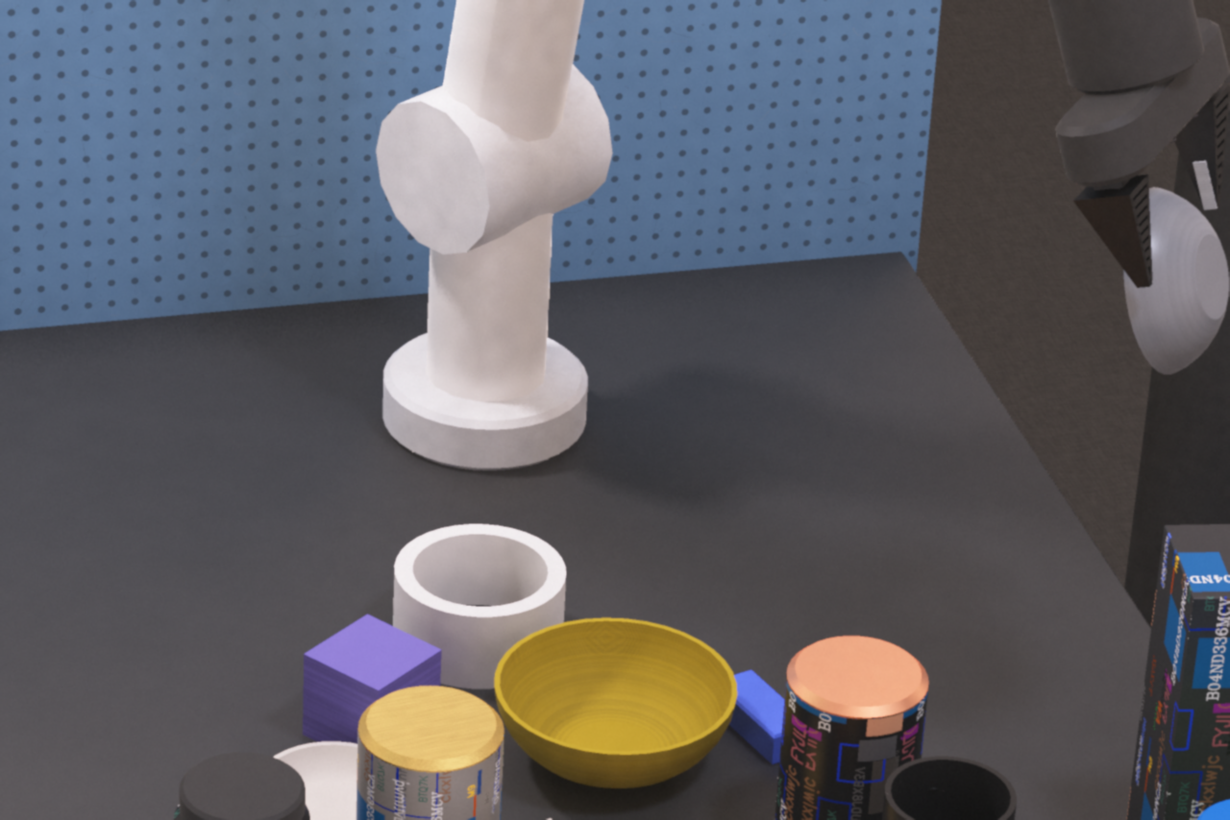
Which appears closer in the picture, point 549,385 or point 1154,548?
point 549,385

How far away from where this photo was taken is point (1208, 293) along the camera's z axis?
2.303m

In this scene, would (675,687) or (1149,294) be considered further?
(675,687)

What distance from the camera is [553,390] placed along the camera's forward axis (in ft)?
8.940

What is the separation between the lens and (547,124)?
2.623 m

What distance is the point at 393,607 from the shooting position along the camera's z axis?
253.7 cm

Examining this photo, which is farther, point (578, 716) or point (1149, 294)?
point (578, 716)

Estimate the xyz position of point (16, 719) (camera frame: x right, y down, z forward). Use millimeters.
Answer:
(-326, 169, 2460)

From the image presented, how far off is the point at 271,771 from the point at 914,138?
2.787ft

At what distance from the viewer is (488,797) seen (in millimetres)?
2281

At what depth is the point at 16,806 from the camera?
2.391 metres

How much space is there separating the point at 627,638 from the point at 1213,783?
0.351m

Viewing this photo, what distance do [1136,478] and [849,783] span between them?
84.12 inches

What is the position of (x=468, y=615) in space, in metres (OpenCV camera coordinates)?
(-0.081, 0.113, 2.483)

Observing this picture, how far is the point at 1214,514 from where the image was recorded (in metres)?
3.013

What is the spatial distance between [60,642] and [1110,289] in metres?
2.400

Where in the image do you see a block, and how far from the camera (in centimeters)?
[361, 675], 241.8 centimeters

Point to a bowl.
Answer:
(1178, 285)

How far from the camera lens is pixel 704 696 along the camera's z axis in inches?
97.20
